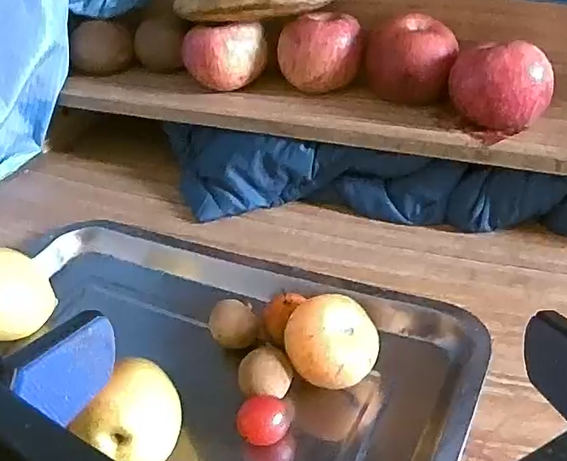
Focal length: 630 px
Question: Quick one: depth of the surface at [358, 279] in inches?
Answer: 15.4 inches

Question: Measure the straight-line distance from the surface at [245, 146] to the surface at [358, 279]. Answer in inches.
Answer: 5.1 inches

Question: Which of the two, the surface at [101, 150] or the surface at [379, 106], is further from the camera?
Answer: the surface at [101, 150]

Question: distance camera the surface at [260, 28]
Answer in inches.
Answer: 18.2 inches

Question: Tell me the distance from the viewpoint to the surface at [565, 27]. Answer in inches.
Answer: 16.0 inches

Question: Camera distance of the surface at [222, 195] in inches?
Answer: 18.0 inches

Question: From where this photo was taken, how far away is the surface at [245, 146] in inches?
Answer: 17.7 inches

